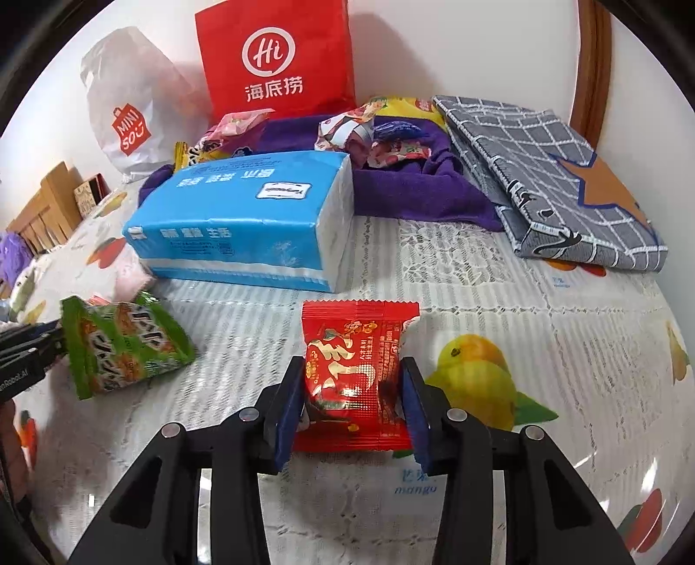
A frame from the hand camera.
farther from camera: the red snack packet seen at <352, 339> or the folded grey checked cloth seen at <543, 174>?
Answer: The folded grey checked cloth.
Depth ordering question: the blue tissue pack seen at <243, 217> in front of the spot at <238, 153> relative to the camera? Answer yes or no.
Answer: Yes.
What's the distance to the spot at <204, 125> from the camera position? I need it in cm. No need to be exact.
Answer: 34 cm.
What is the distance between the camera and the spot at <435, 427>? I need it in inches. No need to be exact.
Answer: 3 in.
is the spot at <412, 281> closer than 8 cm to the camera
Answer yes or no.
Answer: No.
